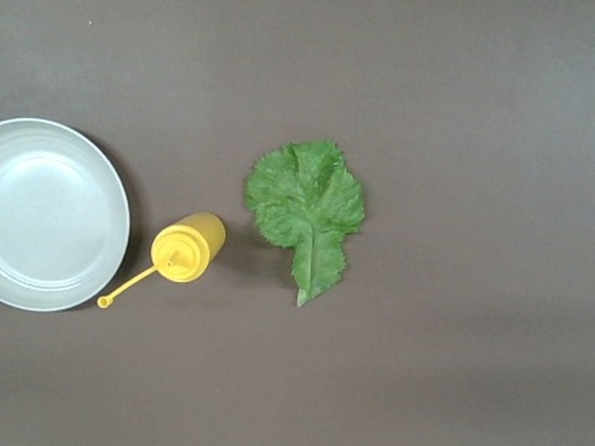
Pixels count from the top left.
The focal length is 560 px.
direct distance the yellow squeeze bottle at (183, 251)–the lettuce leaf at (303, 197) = 17.3 centimetres.
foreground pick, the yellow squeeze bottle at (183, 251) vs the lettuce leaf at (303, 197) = The yellow squeeze bottle.
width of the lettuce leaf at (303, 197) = 10.7 centimetres.
